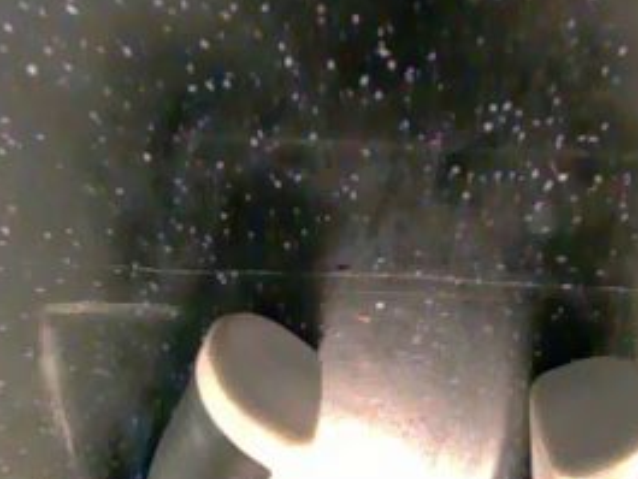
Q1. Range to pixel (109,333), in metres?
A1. 0.082

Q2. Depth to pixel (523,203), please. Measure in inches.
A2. 2.8

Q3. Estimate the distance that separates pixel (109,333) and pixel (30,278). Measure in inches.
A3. 0.4

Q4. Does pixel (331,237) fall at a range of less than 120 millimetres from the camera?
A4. yes

